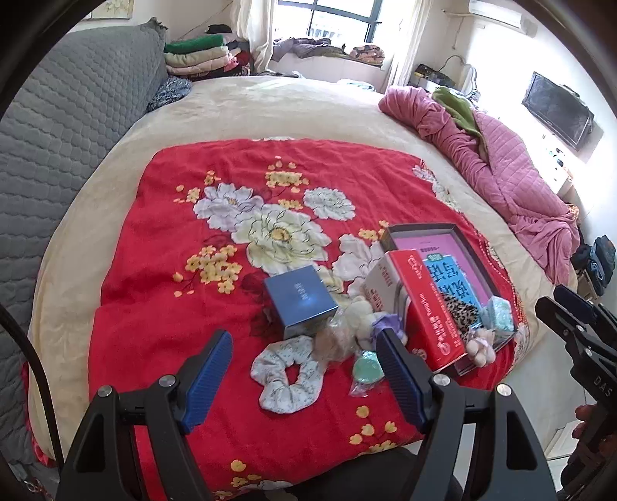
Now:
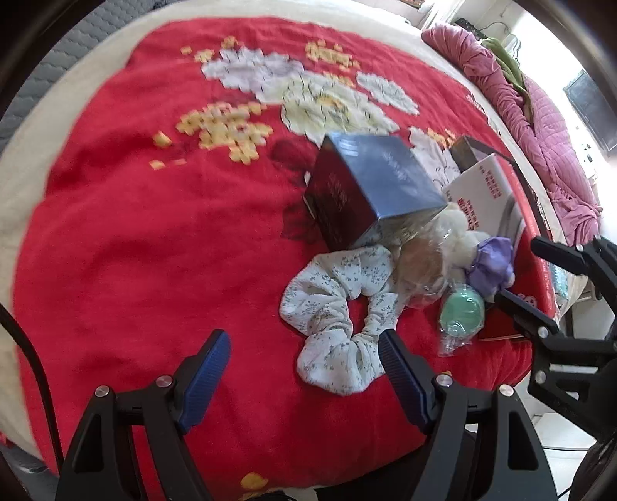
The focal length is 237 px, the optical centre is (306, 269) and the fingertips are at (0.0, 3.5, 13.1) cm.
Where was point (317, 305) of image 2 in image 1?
[267, 370]
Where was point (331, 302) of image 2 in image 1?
[273, 368]
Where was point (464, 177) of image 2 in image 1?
[371, 273]
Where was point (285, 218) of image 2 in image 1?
[251, 324]
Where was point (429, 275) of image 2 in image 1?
[333, 349]
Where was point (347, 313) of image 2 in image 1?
[283, 373]
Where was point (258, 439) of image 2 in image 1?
[239, 438]
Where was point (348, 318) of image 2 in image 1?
[284, 376]
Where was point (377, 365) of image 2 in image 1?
[302, 400]
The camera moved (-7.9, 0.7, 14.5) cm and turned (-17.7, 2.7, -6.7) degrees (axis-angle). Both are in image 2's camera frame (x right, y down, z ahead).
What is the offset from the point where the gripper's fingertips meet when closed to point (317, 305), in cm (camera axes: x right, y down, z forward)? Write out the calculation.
Same point in image 1: (267, 370)
Lens distortion: too large to triangulate
Estimated depth ≈ 15.4 cm
Right of the camera = (x - centre x) · depth / focal length = (317 - 306) · 15.4 / 237 = 0.7 cm
Down from the camera = (y - centre y) · depth / focal length = (305 - 269) · 15.4 / 237 = 2.3 cm
From the fingertips = (right, down, depth) - fingertips = (0.7, 2.3, 15.4) - (0.0, 3.5, 13.1) = (0.7, -1.2, 2.3) cm
Is that point where the fingertips would close? no
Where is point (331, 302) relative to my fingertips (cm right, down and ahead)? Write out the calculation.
Same point in image 1: (273, 368)
Lens distortion: small
Corrected for the turn = (273, 368) rotated by (17.7, -2.7, 6.7) degrees = (258, 285)
Shift in x = 258 - 331 = -73 px
Pixels from centre = 258 - 306 = -48 px
Depth = (focal length · move right - pixels from centre · move ahead) / shift = (237 · (-7.9) - (-48) · 14.5) / (-73) = (-1872.3 - (-696)) / (-73) = -1176.3 / (-73) = 16.1 cm
Right of the camera = (x - centre x) · depth / focal length = (331 - 306) · 16.1 / 237 = 1.7 cm
Down from the camera = (y - centre y) · depth / focal length = (302 - 269) · 16.1 / 237 = 2.2 cm
From the fingertips = (right, down, depth) - fingertips = (1.7, 2.2, 16.1) - (0.0, 3.5, 13.1) = (1.7, -1.3, 3.0) cm
Is that point where the fingertips would close? no
